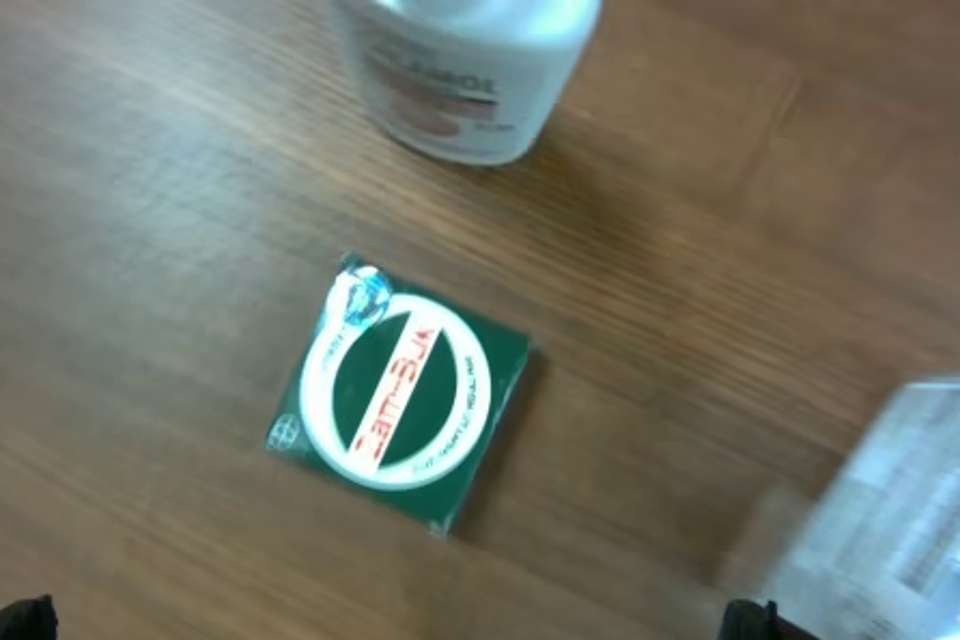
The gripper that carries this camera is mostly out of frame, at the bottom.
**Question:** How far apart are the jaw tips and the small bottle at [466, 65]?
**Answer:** 0.116 meters.

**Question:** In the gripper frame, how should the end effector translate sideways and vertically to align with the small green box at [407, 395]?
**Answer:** Right 0.006 meters and down 0.020 meters.

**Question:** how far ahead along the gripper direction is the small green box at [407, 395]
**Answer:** 0.114 meters.

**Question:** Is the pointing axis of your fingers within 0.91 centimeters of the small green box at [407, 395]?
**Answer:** No.

